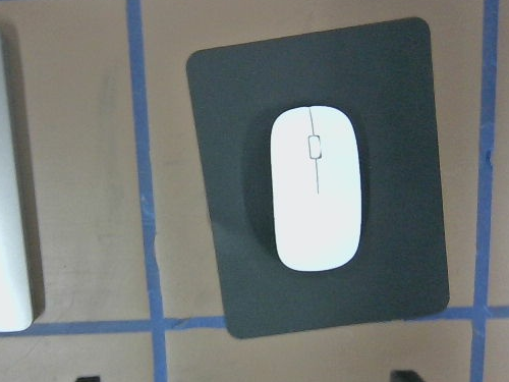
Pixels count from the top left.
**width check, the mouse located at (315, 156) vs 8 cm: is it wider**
Nope

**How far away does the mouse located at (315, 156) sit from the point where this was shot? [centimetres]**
30.5

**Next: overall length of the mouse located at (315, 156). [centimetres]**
11.0

